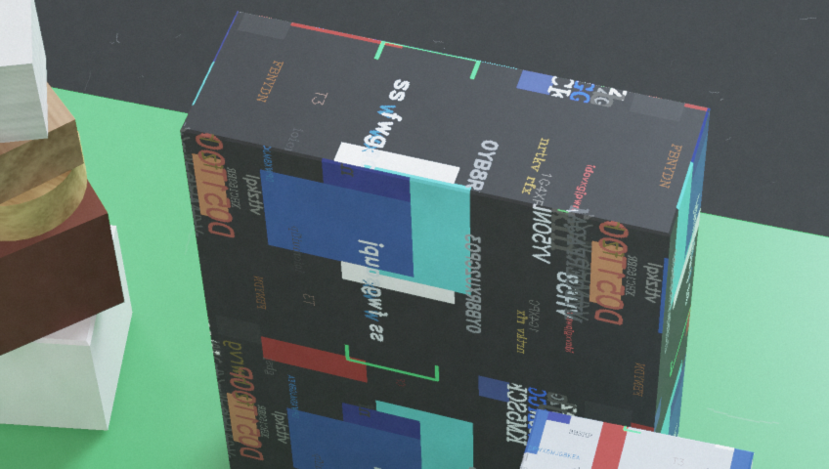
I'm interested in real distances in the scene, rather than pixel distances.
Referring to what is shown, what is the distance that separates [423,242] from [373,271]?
0.093 feet

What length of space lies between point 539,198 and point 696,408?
0.240 meters

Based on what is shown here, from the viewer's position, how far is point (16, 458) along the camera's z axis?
1.019m

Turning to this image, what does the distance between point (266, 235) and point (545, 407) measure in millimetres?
119

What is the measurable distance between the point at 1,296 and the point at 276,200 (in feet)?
0.503

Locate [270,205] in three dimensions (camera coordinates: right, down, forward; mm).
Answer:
(-49, -10, 853)

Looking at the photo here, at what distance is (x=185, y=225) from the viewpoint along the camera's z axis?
109.3 cm

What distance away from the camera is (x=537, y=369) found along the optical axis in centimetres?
87.9

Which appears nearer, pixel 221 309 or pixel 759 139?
pixel 221 309

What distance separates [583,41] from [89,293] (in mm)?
1072

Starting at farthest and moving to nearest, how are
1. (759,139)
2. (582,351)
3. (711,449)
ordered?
(759,139) → (582,351) → (711,449)

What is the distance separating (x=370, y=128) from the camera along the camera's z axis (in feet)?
2.735

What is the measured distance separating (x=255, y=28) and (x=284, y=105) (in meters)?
0.037

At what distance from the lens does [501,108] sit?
0.837 meters

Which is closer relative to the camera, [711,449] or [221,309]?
[711,449]

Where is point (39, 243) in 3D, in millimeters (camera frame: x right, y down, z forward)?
(-140, 3, 941)

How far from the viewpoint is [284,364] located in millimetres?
925

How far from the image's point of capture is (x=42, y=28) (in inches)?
79.76

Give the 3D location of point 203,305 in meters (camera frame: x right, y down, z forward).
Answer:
(-0.089, 0.030, 1.065)

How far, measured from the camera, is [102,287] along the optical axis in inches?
38.49

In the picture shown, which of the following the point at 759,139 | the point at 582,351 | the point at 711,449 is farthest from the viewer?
the point at 759,139

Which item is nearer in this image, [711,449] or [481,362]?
[711,449]

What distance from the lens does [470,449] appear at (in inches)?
36.65
